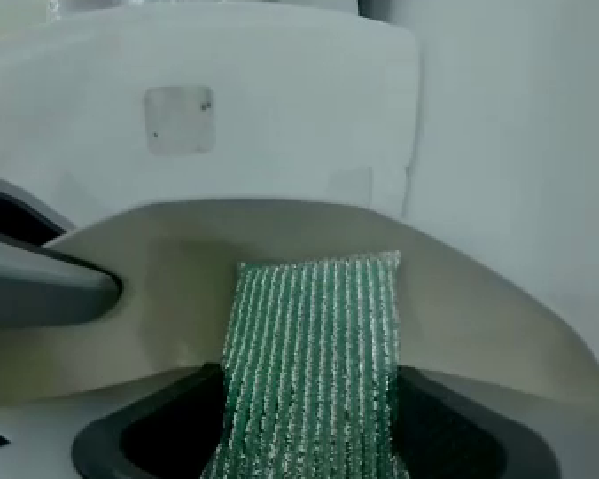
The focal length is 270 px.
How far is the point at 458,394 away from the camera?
0.064 metres

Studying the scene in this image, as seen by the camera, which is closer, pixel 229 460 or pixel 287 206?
pixel 229 460

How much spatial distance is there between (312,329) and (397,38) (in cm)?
29.2

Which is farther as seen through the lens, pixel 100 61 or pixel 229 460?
pixel 100 61

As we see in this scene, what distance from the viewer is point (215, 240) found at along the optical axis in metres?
0.137

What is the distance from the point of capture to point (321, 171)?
26.5 cm

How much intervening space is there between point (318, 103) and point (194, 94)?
111mm

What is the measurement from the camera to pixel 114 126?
7.23 inches

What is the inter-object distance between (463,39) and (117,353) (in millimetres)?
374

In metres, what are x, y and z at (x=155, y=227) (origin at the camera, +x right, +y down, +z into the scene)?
(-0.072, -0.006, 0.125)

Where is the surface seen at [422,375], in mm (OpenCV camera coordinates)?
(42, 47, 81)

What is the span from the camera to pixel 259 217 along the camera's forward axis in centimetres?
13.2

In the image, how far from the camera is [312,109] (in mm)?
235

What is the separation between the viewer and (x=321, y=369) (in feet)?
0.311

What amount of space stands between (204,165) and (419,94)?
9.57 inches

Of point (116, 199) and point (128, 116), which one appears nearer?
point (128, 116)

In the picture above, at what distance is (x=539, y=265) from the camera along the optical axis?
0.587 feet
